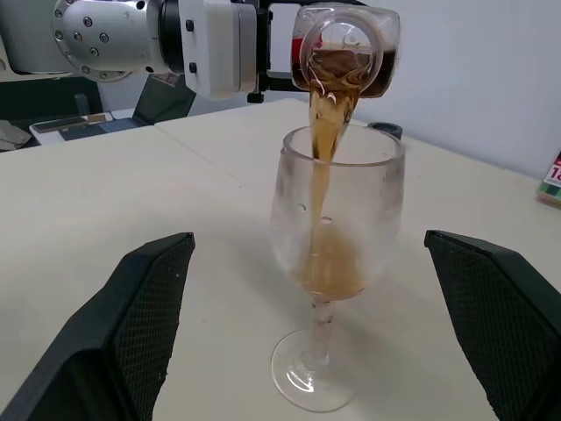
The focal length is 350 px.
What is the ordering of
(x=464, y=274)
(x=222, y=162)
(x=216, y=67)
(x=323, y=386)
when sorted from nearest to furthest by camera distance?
(x=464, y=274) < (x=216, y=67) < (x=323, y=386) < (x=222, y=162)

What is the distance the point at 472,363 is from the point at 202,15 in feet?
0.59

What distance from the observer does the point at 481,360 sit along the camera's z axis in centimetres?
7.6

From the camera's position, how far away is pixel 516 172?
603 mm

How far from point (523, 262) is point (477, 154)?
67.2 centimetres

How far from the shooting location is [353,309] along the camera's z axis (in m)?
0.30

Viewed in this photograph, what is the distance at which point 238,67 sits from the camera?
0.19m

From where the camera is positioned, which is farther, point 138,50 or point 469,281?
point 138,50

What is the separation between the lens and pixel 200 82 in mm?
193

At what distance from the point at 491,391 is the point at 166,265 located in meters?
0.08

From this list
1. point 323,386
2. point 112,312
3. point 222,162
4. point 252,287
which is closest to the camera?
point 112,312

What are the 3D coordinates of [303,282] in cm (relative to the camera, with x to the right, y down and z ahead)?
(1.7, 4.3, 21.0)

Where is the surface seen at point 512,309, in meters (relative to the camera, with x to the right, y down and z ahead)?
(0.046, 0.019, 0.067)

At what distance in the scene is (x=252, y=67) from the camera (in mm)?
196

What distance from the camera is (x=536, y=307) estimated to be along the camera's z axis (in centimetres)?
6.2

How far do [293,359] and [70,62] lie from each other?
10.38 inches

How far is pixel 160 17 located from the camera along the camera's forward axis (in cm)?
21.8

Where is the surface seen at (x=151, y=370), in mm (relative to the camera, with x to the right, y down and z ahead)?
(-26, 32, 70)

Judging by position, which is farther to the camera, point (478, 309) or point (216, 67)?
point (216, 67)

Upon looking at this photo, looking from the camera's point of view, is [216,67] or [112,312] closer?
[112,312]

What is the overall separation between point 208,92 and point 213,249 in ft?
0.70

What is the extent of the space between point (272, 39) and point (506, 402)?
0.20 meters

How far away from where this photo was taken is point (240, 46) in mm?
185
